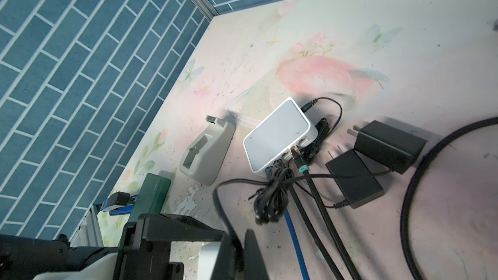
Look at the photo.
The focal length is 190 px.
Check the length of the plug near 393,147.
7.8 centimetres
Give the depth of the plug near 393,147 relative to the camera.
19.0 centimetres
